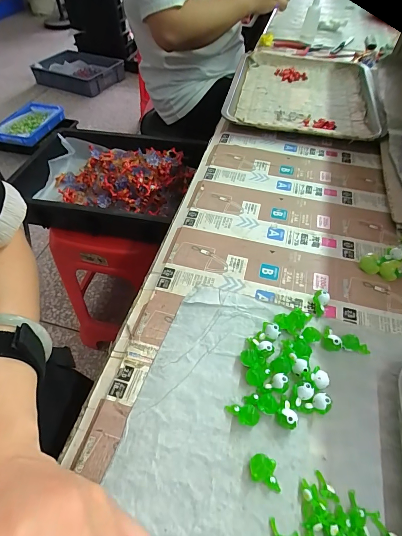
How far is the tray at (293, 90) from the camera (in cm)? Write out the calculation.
Opposite edges: (225, 99), (382, 122)
Actual span ≈ 28.9 cm
Span in pixels = √((382 - 225)² + (122 - 99)²) = 159 px
Focal length ≈ 310 px
Depth = focal length × actual span / span in pixels = 310 × 28.9 / 159 = 56.3 cm
